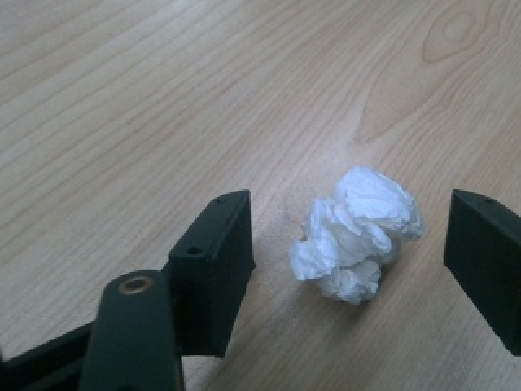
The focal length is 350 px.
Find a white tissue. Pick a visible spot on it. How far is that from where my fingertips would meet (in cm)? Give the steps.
Where the fingertips would meet: at (343, 219), depth: about 11.4 cm
White tissue: at (362, 222), depth: about 8.5 cm
Ahead = object depth - fingertip depth = 8.5 - 11.4 = -2.9 cm
Right of the fingertips: about 0.2 cm
Down from the fingertips: about -0.1 cm
Distance = sqrt(ahead^2 + right^2 + down^2) = sqrt((-2.9)^2 + 0.2^2 + (-0.1)^2) = 2.9 cm
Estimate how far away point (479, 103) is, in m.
0.156
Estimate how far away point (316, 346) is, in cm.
11.1
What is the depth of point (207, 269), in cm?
6.6
